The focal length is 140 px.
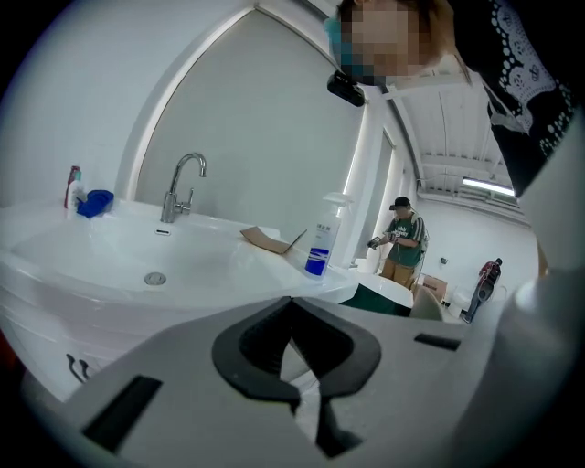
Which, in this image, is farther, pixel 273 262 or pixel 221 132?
pixel 221 132

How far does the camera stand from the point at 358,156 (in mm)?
1277

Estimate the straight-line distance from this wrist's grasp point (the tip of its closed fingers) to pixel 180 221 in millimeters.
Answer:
551

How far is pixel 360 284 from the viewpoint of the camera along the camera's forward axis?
70.8 cm

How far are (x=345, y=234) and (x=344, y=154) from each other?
2.624 ft

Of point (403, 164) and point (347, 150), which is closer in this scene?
point (347, 150)

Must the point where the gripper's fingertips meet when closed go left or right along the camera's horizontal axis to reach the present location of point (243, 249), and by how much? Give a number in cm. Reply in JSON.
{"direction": "left", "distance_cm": 17.6}

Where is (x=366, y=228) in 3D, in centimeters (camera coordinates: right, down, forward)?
(111.3, -4.4, 185.8)

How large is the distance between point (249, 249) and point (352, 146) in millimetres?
1453

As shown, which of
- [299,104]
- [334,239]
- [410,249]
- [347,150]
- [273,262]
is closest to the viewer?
[334,239]

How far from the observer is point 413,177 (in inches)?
93.76

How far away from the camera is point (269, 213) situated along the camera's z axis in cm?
91.5

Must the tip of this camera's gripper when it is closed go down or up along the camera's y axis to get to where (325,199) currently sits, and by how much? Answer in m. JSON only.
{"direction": "up", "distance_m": 0.142}

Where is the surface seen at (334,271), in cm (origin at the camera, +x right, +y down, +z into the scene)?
(13.9, 12.5, 42.1)

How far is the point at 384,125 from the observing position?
58.15 inches

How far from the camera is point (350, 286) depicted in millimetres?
327

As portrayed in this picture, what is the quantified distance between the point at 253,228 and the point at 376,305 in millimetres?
796

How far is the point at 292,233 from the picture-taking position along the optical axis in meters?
1.08

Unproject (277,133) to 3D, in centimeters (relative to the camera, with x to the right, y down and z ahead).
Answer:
(-8.5, -63.7, 78.2)

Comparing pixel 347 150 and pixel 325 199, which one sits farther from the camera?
pixel 347 150

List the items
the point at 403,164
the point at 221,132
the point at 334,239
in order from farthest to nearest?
the point at 403,164 → the point at 221,132 → the point at 334,239

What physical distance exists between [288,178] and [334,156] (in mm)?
550

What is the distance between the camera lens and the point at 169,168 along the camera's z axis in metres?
0.51

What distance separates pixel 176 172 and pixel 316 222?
1.06 m

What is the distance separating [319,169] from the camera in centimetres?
106.8

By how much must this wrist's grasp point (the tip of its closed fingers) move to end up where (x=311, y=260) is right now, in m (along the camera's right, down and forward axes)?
(0.049, 0.024, 0.265)

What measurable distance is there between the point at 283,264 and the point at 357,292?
588 mm
